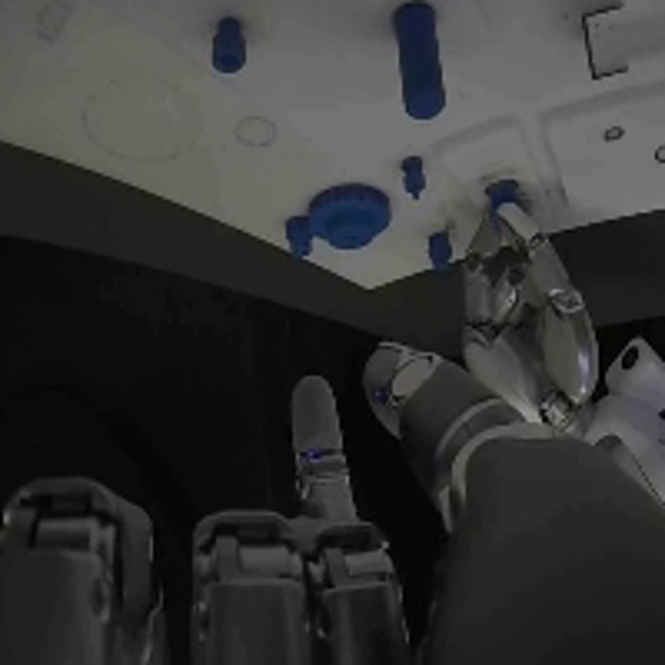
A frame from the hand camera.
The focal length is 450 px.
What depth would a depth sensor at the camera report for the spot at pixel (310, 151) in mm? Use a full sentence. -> The spot at pixel (310, 151) is at a depth of 278mm.
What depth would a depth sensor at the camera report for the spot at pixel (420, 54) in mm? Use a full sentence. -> The spot at pixel (420, 54) is at a depth of 162mm.
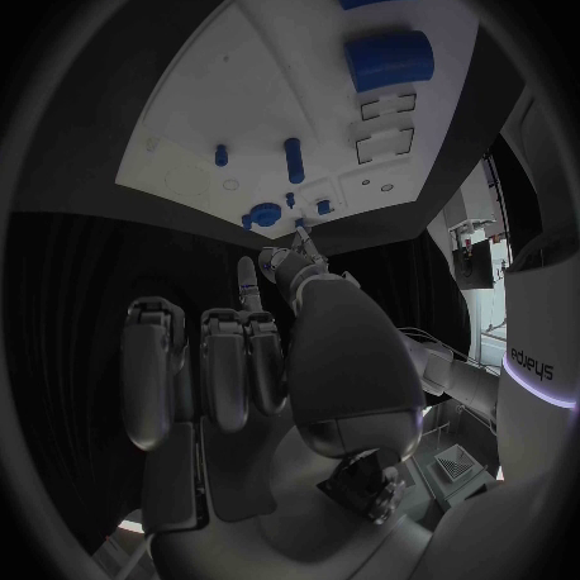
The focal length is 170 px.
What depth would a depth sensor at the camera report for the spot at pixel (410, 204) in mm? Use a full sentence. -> The spot at pixel (410, 204) is at a depth of 334mm.
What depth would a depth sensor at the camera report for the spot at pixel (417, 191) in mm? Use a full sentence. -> The spot at pixel (417, 191) is at a depth of 269mm.
